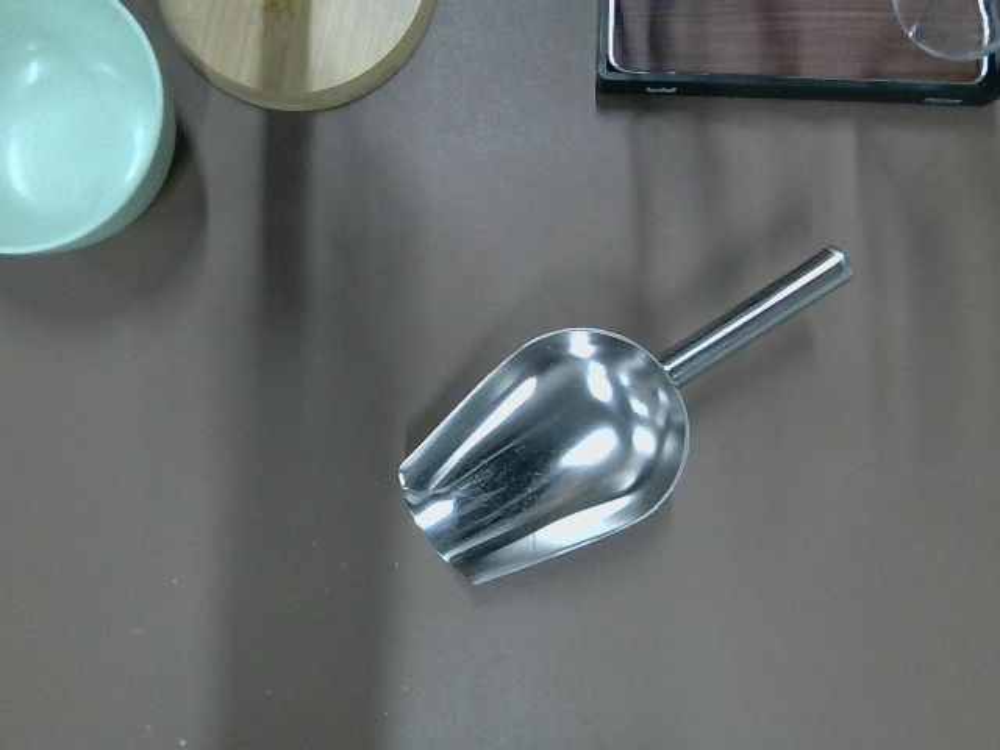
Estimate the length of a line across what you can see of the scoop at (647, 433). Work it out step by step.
True size ≈ 7.9 cm
Opposite edges: (606, 332), (672, 491)
Size in the image = √((672 - 606)² + (491 - 332)²) = 172 px
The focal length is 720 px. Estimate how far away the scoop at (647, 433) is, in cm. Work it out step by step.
Depth = focal length × true size / size in the image = 720 × 7.9 / 172 = 33.1 cm
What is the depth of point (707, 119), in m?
0.380
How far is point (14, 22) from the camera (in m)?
0.353
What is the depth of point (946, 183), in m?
0.378
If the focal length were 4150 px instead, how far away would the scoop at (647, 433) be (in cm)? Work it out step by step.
Depth = focal length × true size / size in the image = 4150 × 7.9 / 172 = 190.6 cm
